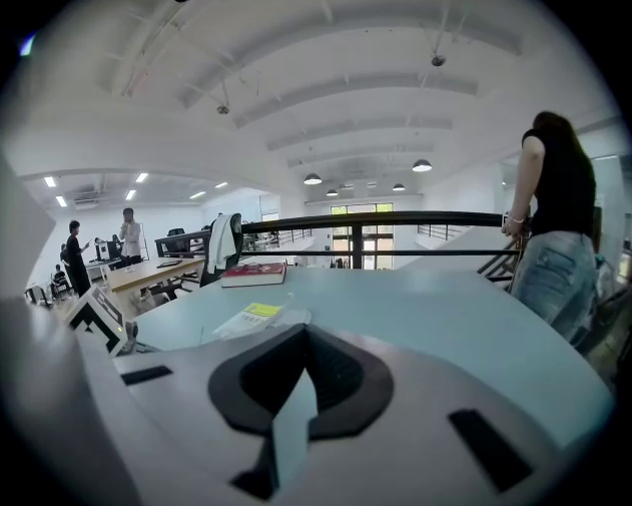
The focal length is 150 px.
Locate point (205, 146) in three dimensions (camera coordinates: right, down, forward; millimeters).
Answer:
(-2379, -2324, 2432)

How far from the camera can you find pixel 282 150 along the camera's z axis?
14.684 feet

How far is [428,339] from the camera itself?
0.245 metres

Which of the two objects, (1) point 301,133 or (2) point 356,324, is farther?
(1) point 301,133

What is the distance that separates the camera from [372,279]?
58.2 centimetres

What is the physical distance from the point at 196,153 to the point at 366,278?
3.817 meters

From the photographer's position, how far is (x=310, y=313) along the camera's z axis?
0.366m

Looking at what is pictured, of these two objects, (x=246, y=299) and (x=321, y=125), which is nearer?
(x=246, y=299)

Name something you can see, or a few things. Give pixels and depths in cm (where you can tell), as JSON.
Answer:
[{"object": "person", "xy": [557, 218]}, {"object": "book", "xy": [251, 318], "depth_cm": 34.8}]

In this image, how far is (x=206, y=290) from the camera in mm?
551

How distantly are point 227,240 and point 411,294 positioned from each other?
3.367 feet

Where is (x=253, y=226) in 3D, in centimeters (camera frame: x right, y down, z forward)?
(-44.5, -18.8, 103.1)

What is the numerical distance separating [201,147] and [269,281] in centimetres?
368.6

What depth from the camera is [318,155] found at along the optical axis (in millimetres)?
4900

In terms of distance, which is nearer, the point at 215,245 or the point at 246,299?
the point at 246,299

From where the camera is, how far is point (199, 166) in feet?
7.940

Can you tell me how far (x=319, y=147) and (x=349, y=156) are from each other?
1.101 metres

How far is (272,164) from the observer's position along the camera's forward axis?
15.426 ft
